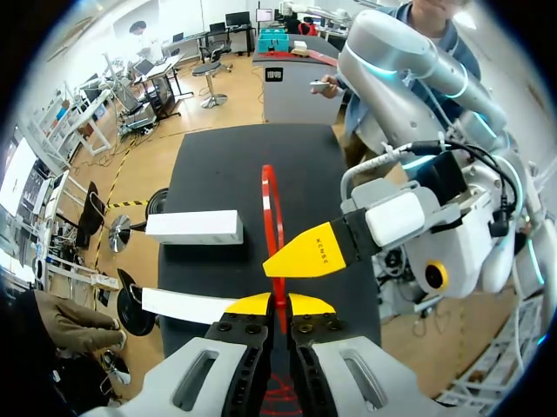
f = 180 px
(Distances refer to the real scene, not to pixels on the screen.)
the point at (258, 104) distance from the point at (160, 185): 151.5 cm
the point at (412, 338) range from camera: 102.0 cm
nearer the camera, the point at (185, 95) or the point at (160, 185): The point at (160, 185)
Euclidean the point at (155, 294)–the point at (286, 209): 46.4 cm
the point at (258, 104) camera range: 202.9 cm
